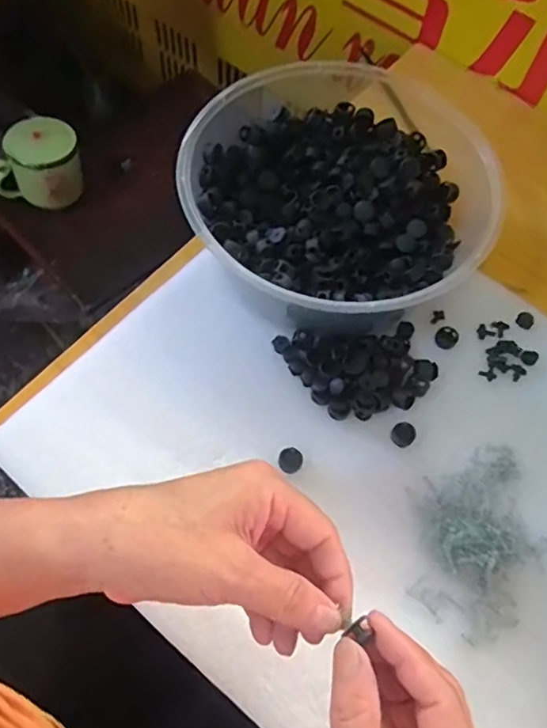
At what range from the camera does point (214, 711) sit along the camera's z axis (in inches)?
15.63

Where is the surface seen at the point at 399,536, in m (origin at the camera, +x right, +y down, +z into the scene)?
(0.091, 0.124, 0.413)

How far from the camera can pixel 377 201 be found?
486 millimetres

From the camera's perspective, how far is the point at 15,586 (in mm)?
258

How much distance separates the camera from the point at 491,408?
1.500 feet

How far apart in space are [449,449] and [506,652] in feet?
0.458

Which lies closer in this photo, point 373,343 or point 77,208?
point 373,343

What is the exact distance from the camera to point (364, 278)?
0.455 m

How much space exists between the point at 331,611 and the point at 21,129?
72.4cm

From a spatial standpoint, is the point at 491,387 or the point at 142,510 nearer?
the point at 142,510

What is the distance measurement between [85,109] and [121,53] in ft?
0.555

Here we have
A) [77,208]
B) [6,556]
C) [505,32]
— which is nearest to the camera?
[6,556]

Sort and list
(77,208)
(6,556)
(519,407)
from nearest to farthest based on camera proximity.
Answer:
(6,556) → (519,407) → (77,208)

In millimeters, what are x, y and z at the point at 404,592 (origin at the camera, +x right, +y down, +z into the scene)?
(91, 159, 399)

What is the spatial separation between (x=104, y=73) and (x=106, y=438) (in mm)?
1231

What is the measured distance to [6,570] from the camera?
0.248 meters

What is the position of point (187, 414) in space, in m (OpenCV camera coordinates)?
(-0.068, 0.039, 0.453)

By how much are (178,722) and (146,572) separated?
21.6 cm

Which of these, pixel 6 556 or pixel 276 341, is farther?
pixel 276 341

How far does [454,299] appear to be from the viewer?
49.2cm

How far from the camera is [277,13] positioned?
31.43 inches

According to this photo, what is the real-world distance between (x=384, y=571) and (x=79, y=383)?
27.0cm

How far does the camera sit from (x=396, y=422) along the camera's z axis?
442 mm
